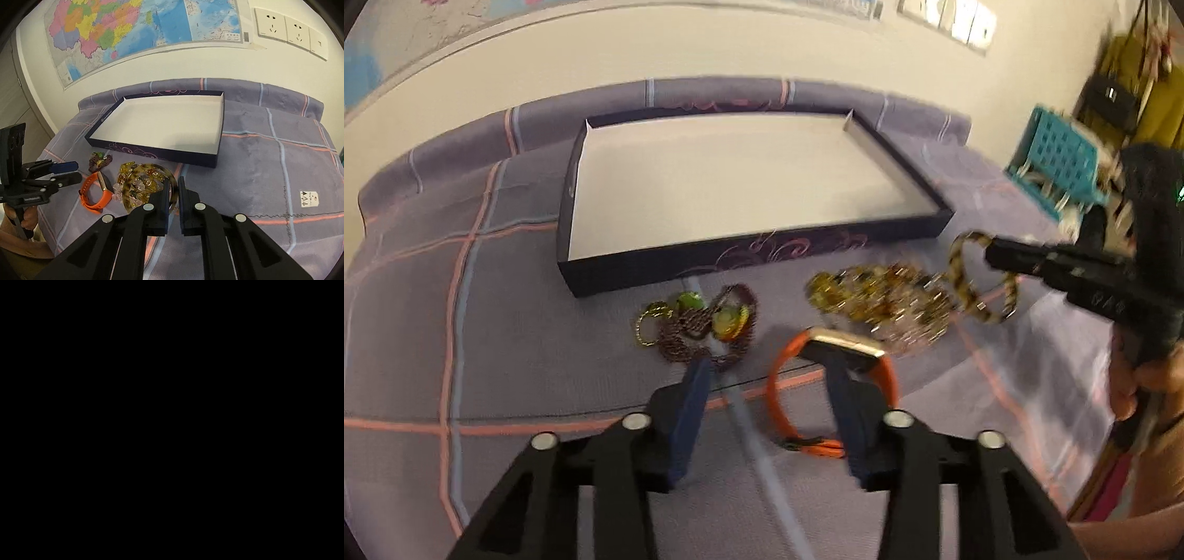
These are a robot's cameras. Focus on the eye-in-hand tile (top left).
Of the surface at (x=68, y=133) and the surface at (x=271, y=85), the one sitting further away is the surface at (x=68, y=133).
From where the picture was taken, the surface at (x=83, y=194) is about 183 millimeters away.
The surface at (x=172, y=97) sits 323 millimeters from the camera.
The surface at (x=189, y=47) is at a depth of 278 millimeters.
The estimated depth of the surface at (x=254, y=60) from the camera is 240 millimeters.
